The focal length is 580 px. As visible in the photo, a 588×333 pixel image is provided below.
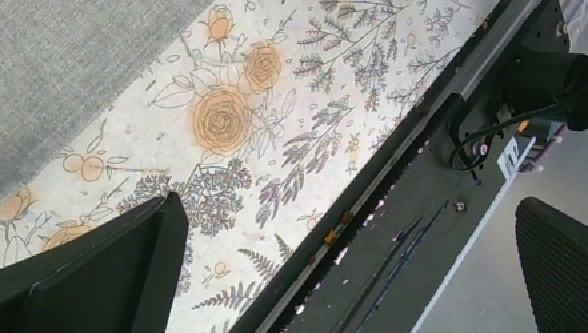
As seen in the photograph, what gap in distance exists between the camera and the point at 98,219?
1.013 ft

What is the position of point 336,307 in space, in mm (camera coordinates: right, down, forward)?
(33, 104, 431)

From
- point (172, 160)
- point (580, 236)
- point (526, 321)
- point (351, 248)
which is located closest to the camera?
point (580, 236)

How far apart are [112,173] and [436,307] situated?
0.321 metres

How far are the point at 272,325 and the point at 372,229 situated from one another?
0.339 ft

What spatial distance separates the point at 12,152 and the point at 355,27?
0.742ft

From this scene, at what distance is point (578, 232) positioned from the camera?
0.354 feet

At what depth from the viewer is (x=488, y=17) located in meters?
0.490

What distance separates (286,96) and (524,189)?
12.80 inches

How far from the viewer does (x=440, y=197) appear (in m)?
0.484

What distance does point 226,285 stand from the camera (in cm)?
36.6

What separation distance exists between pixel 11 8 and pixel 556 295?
25.2 centimetres

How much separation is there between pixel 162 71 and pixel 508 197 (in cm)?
38.4

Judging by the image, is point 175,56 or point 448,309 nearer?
point 175,56

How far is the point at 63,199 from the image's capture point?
0.970ft

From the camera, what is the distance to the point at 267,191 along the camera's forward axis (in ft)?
1.222

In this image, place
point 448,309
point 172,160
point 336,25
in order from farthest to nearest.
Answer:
point 448,309 > point 336,25 > point 172,160

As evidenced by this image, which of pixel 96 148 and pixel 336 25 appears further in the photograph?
pixel 336 25

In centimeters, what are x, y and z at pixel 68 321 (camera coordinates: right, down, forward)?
(-3.5, 2.4, 9.6)

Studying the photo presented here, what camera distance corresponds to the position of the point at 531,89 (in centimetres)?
48.2

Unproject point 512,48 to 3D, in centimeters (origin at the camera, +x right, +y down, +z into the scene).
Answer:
(20.2, -10.8, 50.5)

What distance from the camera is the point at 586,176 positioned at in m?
0.666

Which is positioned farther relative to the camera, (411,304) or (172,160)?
(411,304)
